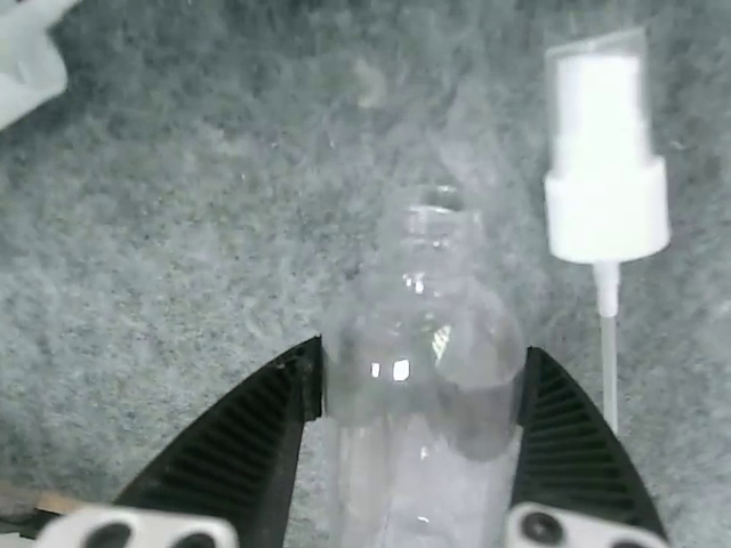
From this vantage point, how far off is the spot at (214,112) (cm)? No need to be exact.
11 centimetres
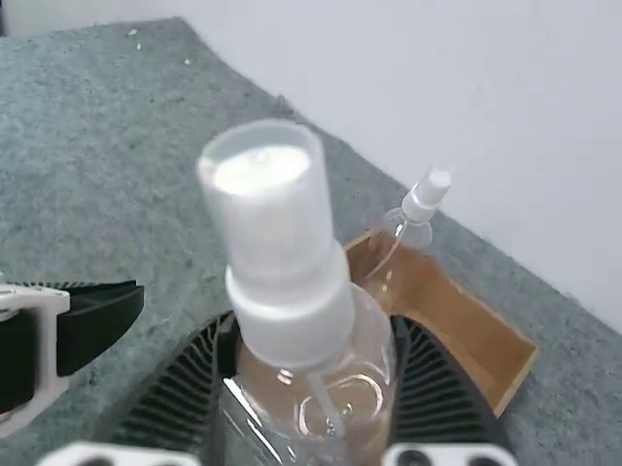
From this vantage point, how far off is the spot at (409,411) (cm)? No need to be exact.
9 centimetres
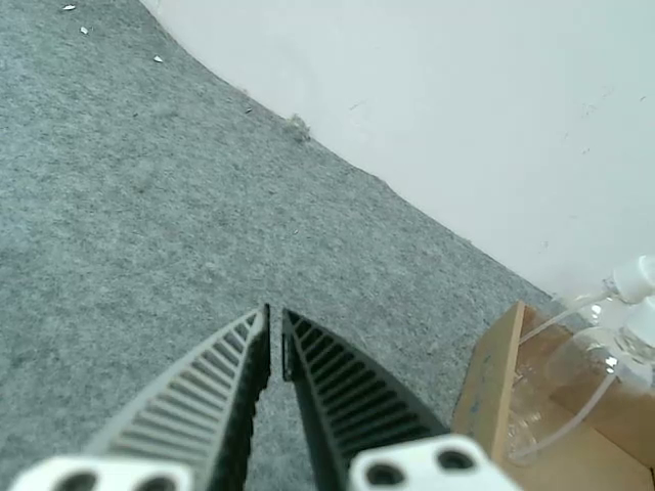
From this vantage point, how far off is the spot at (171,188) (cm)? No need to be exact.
30 centimetres
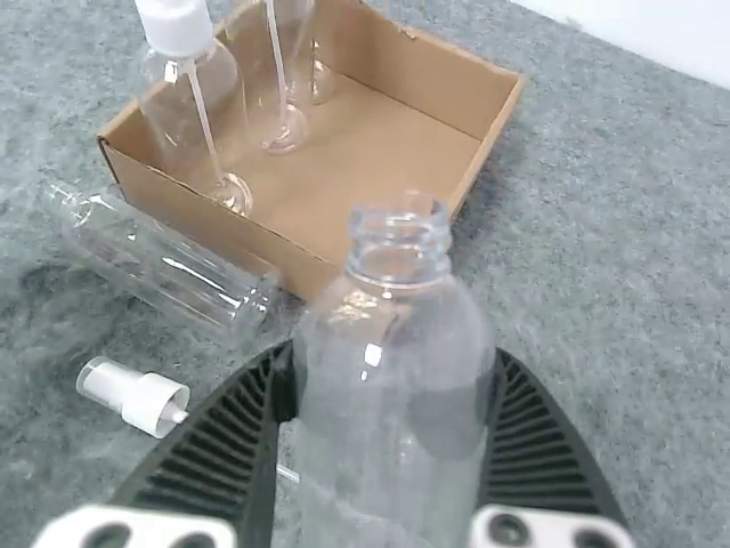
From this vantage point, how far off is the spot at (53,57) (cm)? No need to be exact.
32 centimetres
